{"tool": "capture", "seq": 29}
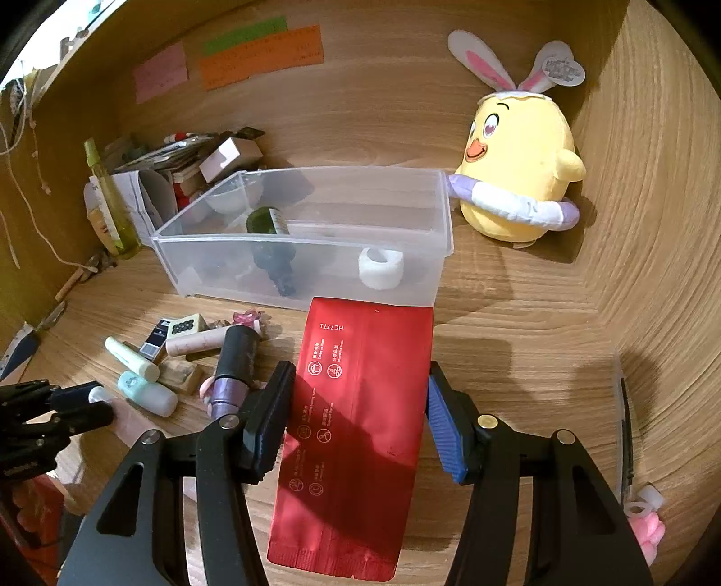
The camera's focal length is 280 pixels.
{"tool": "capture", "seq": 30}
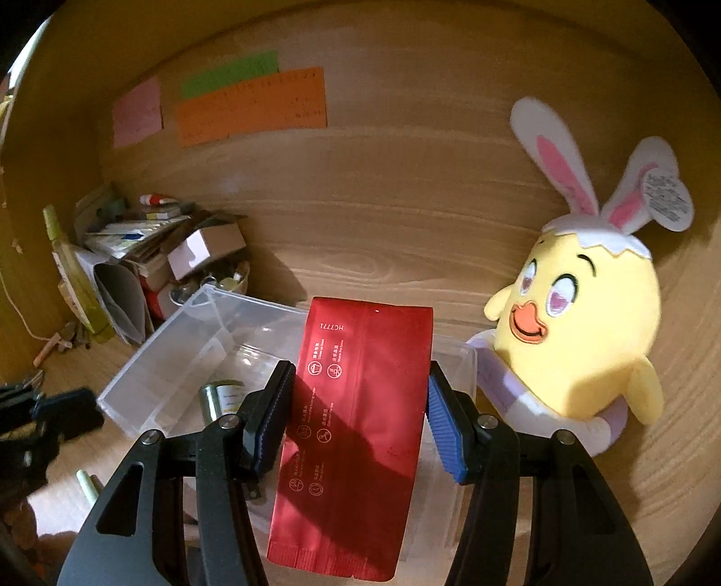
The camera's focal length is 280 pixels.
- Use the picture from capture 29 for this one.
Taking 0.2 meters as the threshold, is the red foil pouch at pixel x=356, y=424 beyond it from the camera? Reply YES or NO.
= NO
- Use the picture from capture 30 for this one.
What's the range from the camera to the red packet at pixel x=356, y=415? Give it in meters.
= 0.100
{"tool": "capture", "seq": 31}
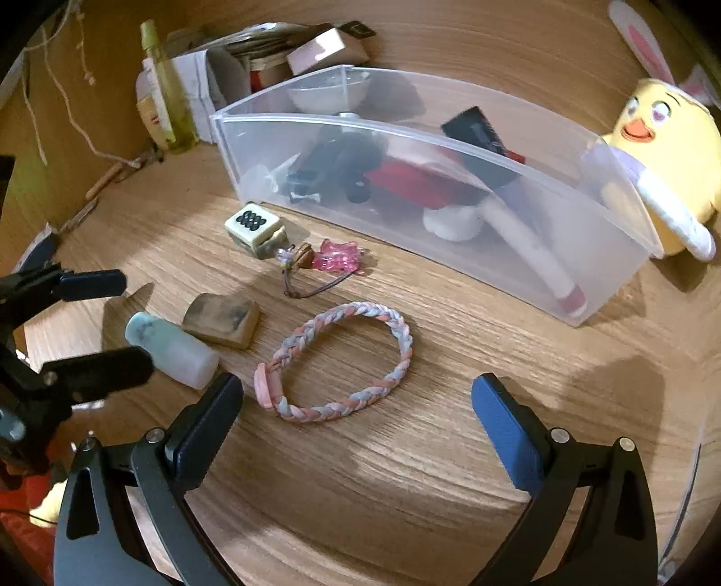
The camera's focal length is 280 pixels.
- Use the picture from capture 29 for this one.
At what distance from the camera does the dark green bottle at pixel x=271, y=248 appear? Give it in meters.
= 0.186
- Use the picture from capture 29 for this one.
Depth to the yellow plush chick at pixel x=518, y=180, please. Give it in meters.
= 0.205
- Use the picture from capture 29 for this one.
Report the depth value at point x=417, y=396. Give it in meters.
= 0.102
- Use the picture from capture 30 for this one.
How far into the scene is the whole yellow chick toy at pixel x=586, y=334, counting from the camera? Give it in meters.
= 0.127
